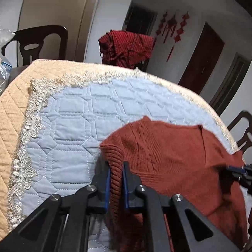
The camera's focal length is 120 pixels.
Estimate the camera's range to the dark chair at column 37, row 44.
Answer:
37.7 cm.
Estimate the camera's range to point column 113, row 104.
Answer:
24.1 cm.
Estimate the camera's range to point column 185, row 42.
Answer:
175.9 cm.
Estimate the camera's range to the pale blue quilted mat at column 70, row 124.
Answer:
16.9 cm.
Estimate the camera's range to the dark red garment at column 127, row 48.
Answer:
85.2 cm.
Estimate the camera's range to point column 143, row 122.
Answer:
20.6 cm.
